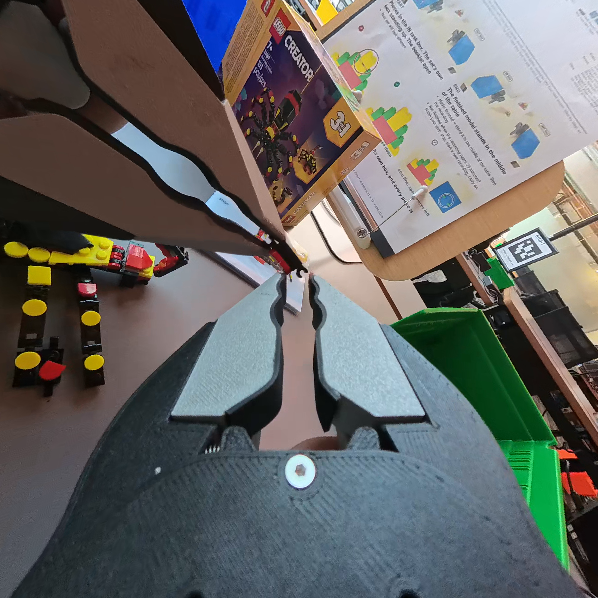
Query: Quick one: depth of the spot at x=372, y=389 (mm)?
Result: 71 millimeters.
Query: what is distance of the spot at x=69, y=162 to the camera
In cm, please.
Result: 7.7 centimeters.
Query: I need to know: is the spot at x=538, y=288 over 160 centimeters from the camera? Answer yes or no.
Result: Yes.
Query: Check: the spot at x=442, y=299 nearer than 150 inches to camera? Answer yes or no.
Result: Yes.
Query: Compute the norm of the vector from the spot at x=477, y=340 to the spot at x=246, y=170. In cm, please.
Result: 46.9 centimeters.
